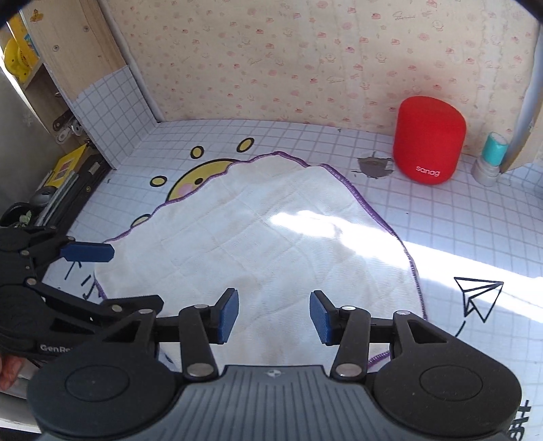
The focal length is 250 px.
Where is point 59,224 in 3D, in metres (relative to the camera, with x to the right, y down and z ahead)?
(-0.350, -0.019, 0.305)

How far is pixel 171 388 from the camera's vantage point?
0.157ft

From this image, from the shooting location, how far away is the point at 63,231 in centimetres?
31.5

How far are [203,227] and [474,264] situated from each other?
278 mm

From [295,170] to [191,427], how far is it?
27.6 centimetres

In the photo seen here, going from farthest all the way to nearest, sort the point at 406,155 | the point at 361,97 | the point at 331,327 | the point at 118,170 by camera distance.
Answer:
the point at 118,170 → the point at 361,97 → the point at 406,155 → the point at 331,327

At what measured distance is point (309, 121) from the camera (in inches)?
13.27

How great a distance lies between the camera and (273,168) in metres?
0.294

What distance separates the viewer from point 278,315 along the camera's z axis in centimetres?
19.8

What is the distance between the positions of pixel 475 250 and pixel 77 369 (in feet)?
0.943

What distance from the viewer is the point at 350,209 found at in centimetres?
24.2

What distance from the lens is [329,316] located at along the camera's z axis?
0.320 ft

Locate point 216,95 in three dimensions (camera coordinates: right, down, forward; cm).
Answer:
(-9.0, -22.2, 34.9)

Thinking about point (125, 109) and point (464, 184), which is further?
point (125, 109)

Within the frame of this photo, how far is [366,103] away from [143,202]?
32.0 cm

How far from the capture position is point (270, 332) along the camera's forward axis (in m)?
0.191

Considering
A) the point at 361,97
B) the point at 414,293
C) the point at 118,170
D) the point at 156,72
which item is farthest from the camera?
the point at 118,170

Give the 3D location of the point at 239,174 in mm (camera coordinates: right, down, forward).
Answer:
(-40, -74, 295)

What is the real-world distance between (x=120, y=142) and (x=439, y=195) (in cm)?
49.4

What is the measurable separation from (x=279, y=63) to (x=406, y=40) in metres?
0.161

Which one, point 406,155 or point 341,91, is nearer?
point 406,155

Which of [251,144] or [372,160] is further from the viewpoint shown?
[251,144]

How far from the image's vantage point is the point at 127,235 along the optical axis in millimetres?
284
